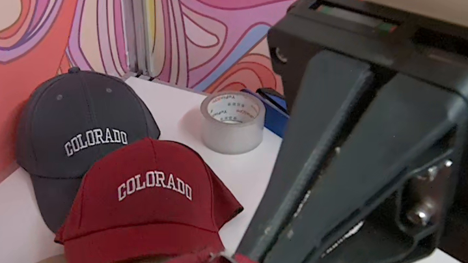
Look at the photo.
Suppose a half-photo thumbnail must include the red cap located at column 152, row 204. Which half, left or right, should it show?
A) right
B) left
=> B
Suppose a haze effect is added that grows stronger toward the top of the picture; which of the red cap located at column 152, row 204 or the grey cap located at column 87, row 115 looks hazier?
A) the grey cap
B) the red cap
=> A
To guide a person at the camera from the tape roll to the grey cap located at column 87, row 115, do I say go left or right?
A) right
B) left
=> B
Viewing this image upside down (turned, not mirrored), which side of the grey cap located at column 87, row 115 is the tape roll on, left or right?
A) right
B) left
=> B
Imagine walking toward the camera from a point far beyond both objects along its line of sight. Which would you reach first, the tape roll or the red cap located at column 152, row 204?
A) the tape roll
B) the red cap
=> A
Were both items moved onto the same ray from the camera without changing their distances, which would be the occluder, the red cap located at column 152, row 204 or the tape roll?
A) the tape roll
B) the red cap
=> B
